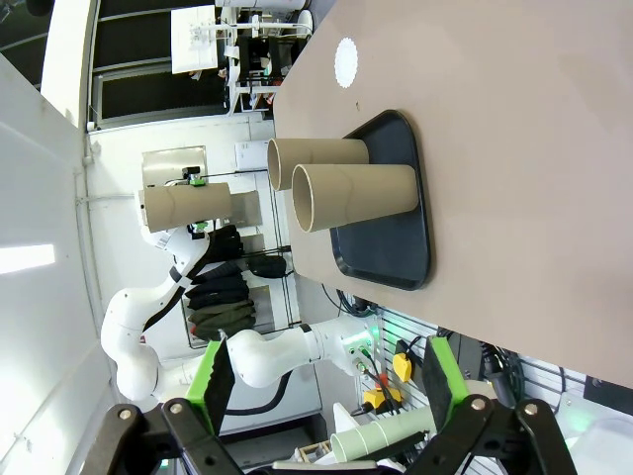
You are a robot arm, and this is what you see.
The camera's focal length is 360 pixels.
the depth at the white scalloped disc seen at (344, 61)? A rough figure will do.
I'd estimate 24 in.

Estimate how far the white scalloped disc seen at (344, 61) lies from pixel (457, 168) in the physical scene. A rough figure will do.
Roughly 14 in in a straight line.

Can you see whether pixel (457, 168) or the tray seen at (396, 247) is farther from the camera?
That would be the tray seen at (396, 247).

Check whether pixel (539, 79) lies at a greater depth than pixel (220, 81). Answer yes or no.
No

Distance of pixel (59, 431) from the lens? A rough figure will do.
It's about 78 in away.

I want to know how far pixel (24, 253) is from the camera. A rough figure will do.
I'd say 81 in.

